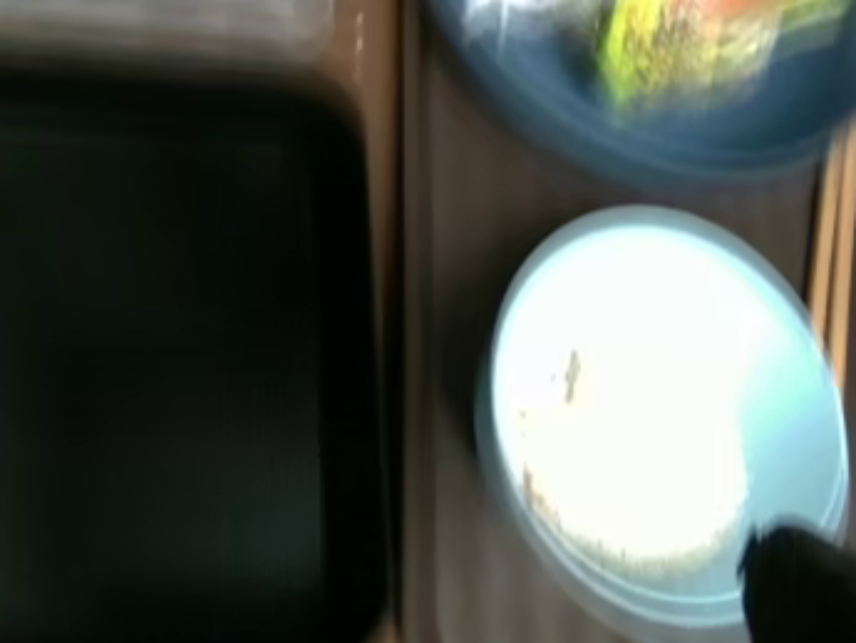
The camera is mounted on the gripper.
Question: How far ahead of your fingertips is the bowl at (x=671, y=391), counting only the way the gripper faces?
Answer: 169mm

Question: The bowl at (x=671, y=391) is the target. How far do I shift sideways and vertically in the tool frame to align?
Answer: right: 110mm and down: 89mm

